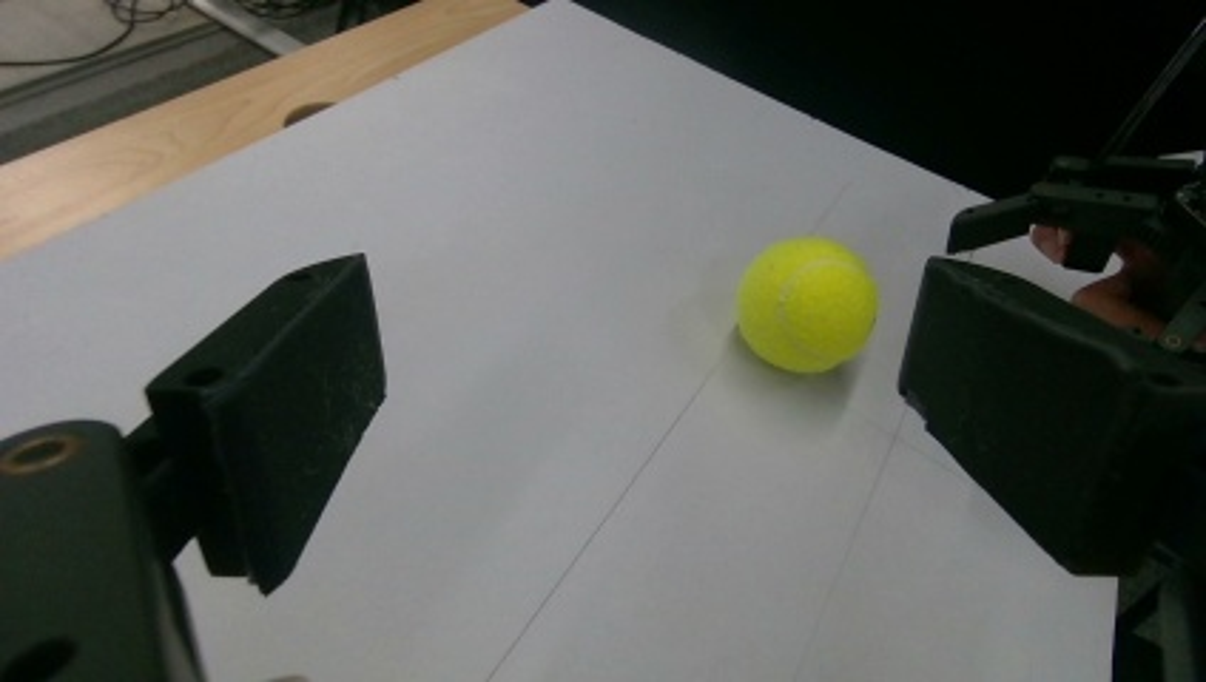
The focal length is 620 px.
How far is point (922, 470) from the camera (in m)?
0.298
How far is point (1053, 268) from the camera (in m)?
0.417
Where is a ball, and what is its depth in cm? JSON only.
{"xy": [803, 302], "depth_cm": 27.8}
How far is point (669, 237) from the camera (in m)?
0.375
